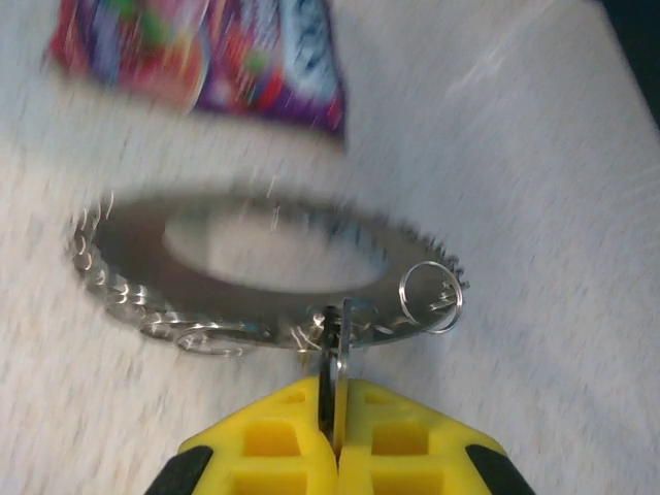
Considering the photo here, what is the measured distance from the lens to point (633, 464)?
0.277 m

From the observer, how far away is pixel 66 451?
14.7cm

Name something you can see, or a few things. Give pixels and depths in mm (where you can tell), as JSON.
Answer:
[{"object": "speckled table", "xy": [536, 155], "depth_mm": 362}, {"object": "thin silvery key blade", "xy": [336, 345]}, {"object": "colourful packet", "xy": [206, 62], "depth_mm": 213}, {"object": "flat dark grey keyring", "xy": [134, 235]}]

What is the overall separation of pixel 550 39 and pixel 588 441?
430mm

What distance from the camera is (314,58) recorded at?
23.6 centimetres

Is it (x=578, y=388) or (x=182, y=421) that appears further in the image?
(x=578, y=388)

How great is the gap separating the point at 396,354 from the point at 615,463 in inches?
7.22

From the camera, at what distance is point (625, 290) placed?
1.147 feet

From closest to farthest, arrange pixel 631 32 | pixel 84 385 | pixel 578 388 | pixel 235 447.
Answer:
pixel 235 447 → pixel 84 385 → pixel 578 388 → pixel 631 32

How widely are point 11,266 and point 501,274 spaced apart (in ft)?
0.914

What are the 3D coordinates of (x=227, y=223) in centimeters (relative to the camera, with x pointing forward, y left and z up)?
(20.7, 5.3, 1.5)

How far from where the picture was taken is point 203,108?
218mm

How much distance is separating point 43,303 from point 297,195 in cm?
13.1

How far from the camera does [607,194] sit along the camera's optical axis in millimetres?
395

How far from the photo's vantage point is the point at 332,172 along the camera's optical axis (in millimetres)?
249

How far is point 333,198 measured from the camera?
9.56 inches

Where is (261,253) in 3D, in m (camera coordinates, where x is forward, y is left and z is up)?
(0.210, 0.036, -0.001)

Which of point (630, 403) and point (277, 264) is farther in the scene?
point (630, 403)
